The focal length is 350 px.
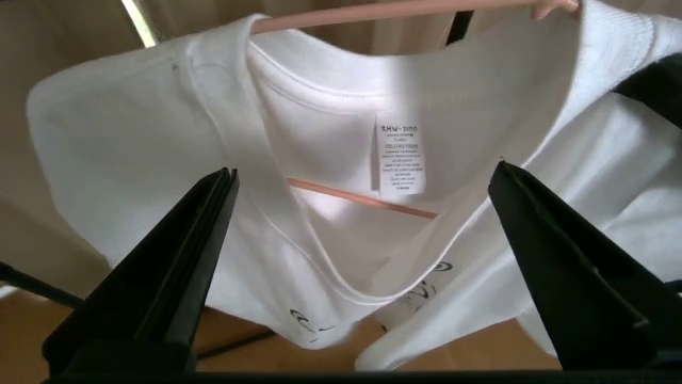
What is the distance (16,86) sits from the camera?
626 mm

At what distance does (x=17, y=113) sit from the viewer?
2.193 feet

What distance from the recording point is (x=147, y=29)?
24.31 inches

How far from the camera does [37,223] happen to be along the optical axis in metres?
0.931

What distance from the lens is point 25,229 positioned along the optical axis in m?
0.936

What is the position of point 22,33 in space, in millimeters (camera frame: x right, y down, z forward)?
(-511, -257, 563)

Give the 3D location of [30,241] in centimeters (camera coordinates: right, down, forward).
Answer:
(-87.6, 14.2, 98.3)

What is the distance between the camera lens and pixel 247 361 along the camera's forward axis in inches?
46.39

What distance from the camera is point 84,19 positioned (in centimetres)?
57.4

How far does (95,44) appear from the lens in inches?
24.04

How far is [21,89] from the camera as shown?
2.072 ft
